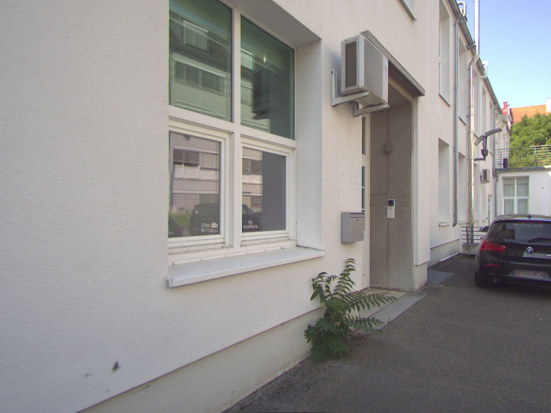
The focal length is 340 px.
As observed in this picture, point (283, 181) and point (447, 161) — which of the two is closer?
point (283, 181)

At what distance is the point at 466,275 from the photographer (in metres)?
7.41

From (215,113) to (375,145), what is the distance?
165 inches

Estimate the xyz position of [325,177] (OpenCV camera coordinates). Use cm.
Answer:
(53, -29, 356)

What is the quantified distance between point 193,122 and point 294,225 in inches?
60.9

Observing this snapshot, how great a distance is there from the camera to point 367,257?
20.8 ft

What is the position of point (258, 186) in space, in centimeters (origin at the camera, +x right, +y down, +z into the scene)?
(-20, -23, 399)

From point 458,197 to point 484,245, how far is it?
24.3 ft

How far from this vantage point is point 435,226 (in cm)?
934

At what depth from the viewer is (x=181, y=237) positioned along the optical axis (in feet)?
8.77

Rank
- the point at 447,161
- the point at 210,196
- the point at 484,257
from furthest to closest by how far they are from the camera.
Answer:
1. the point at 447,161
2. the point at 484,257
3. the point at 210,196

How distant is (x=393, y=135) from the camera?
20.0 feet

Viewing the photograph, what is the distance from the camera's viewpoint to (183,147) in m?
2.24

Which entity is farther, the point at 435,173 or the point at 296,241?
the point at 435,173

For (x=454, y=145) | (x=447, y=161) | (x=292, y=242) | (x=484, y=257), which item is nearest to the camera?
(x=292, y=242)

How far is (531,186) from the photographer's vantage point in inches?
712

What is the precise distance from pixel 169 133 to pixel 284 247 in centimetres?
180

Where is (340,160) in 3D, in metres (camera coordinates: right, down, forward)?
(0.73, -0.49, 3.77)

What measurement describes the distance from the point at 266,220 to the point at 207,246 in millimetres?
1223

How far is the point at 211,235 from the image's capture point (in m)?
2.86

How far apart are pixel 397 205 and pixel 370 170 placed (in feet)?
2.70

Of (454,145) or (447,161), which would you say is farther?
(454,145)

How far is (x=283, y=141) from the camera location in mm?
3549
